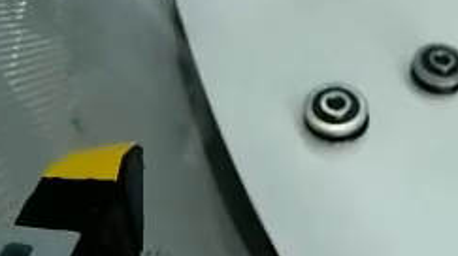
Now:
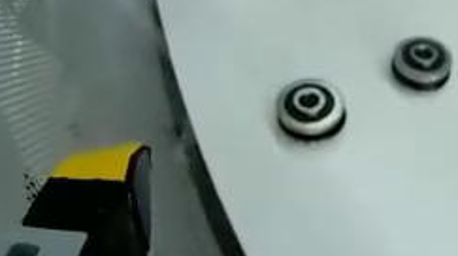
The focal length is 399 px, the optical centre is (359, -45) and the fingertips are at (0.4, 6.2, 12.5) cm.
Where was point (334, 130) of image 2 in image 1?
[358, 132]
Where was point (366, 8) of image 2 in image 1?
[383, 14]
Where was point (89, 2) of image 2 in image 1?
[107, 4]
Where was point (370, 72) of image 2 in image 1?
[390, 77]
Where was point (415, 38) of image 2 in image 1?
[433, 45]
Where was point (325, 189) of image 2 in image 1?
[349, 191]
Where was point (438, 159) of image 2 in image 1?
[455, 161]
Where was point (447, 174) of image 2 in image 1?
out of view
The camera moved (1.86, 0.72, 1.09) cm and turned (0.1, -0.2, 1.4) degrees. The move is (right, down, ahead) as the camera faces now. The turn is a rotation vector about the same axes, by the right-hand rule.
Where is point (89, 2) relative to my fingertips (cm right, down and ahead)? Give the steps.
Match in image 1: (107, 4)
Lens distortion: too large to triangulate
Depth by eye ~ 26.0 cm
Right of the camera ~ -21.1 cm
Down from the camera ~ 3.7 cm
Offset = (right, down, depth) - fingertips = (-21.1, 3.7, 26.0) - (0.4, 6.2, 12.5) = (-21.5, -2.5, 13.5) cm
Between the fingers? no
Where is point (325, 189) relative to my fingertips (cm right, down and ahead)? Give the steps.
Match in image 1: (349, 191)
Lens distortion: too large to triangulate
Depth by eye ~ 20.1 cm
Right of the camera ~ -2.0 cm
Down from the camera ~ 13.5 cm
Offset = (right, down, depth) - fingertips = (-2.0, 13.5, 20.1) - (0.4, 6.2, 12.5) = (-2.4, 7.3, 7.6) cm
Between the fingers? no
